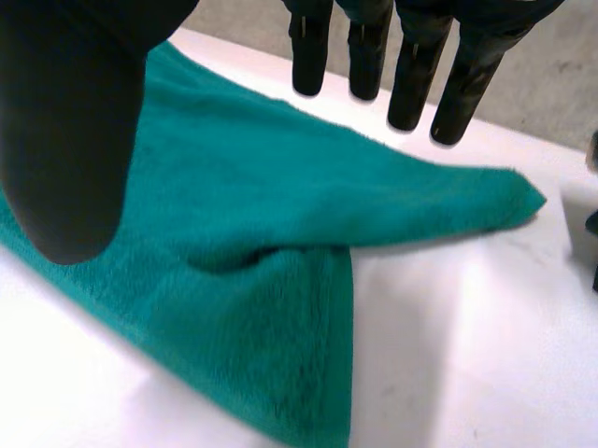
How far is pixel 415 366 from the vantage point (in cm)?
18.8

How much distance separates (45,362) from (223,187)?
0.542 feet

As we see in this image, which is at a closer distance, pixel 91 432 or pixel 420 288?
pixel 91 432

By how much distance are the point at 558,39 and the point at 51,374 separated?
692 mm

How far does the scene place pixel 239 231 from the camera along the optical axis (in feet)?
0.775

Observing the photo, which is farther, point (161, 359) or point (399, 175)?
point (399, 175)

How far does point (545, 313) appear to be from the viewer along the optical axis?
9.36 inches

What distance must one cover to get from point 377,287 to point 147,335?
0.135m

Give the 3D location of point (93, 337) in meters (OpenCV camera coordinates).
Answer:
(-0.095, 0.055, 0.172)

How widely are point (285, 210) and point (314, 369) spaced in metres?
0.120

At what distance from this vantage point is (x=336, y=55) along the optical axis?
69.6 centimetres

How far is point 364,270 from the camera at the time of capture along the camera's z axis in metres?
0.243

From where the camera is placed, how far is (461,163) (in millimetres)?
424

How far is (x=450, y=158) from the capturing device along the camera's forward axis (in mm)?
433

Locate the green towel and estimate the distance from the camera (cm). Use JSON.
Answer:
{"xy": [272, 243], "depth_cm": 23.4}

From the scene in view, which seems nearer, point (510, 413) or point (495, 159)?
point (510, 413)

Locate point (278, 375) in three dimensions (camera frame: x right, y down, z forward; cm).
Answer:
(-0.8, 7.1, 16.8)

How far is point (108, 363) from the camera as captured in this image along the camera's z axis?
0.162 metres
